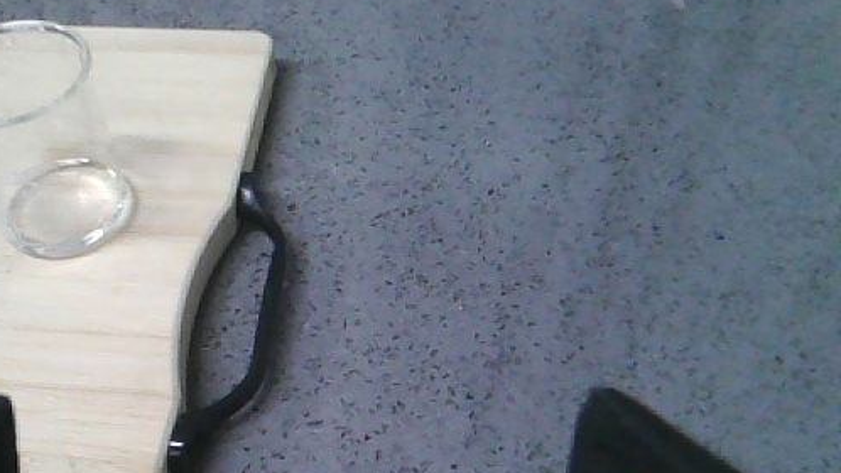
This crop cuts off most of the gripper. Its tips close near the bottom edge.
[request] Tell me whether the jaws would still fall short of the black handle @ (242,347) once pushed 6cm along their axis. True or false?
[reply] True
[request] what sideways move puts the gripper in line with the black handle @ (242,347) in cm?
[reply] 1.9cm to the left
